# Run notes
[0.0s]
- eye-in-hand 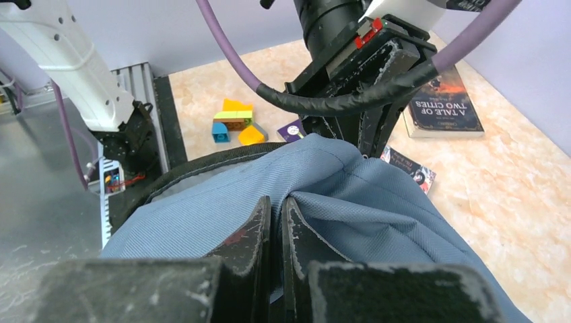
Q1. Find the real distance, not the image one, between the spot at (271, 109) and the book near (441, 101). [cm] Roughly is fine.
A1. roughly 37 cm

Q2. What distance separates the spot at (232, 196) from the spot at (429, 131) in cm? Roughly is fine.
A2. About 53 cm, straight-line.

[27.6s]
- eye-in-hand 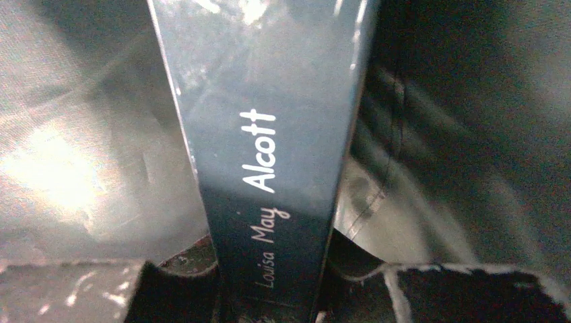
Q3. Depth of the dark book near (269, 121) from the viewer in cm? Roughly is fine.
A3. 5 cm.

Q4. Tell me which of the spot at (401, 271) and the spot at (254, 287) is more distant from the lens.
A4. Looks like the spot at (254, 287).

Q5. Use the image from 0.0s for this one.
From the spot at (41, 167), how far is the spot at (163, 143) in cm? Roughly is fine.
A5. That's roughly 24 cm.

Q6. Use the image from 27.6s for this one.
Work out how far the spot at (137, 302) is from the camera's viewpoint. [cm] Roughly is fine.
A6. The spot at (137, 302) sits about 3 cm away.

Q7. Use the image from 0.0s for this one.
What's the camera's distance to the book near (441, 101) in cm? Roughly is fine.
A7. I'd say 62 cm.

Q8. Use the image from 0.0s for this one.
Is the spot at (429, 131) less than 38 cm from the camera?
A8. no

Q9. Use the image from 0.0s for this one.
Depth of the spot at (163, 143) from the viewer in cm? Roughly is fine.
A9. Estimated at 60 cm.

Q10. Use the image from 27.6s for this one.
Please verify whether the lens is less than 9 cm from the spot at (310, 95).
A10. yes

